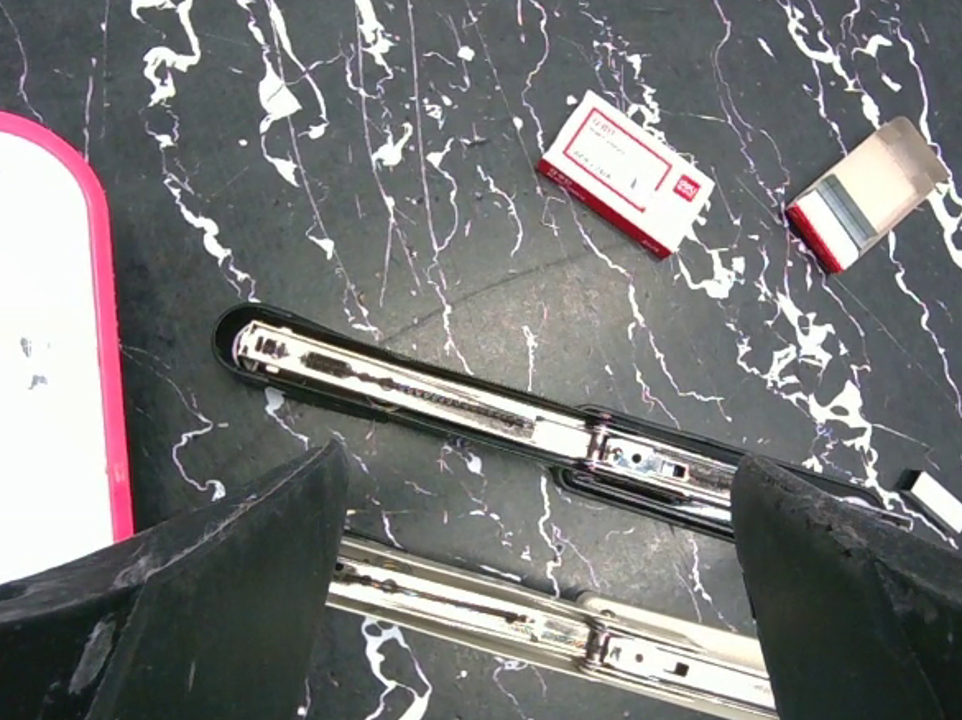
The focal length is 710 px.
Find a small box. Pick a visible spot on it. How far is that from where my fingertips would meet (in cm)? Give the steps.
Where the fingertips would meet: pixel (533, 464), depth ≈ 14.9 cm
Small box: pixel (607, 160), depth ≈ 29.9 cm
Ahead = object depth - fingertip depth = 29.9 - 14.9 = 15.0 cm
Right of the fingertips ≈ 2.9 cm
Down from the fingertips ≈ -11.0 cm
Distance = √(ahead² + right² + down²) = √(15.0² + 2.9² + (-11.0)²) = 18.8 cm
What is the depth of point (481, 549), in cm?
28.4
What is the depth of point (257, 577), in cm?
10.5
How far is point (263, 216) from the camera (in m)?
0.276
